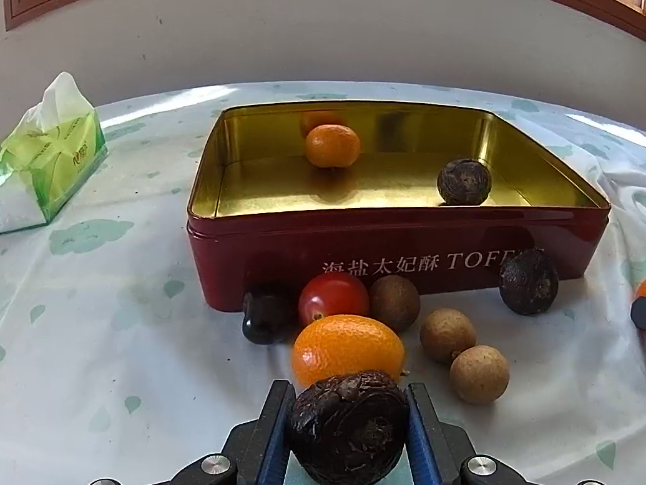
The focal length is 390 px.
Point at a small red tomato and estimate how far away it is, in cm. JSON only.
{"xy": [332, 293], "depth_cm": 15.6}
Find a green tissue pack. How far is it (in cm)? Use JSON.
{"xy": [55, 146], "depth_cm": 23.6}
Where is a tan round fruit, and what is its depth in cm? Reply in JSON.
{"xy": [478, 375], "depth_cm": 13.7}
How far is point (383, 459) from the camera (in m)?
0.10
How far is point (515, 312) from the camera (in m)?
0.18
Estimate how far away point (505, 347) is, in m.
0.17
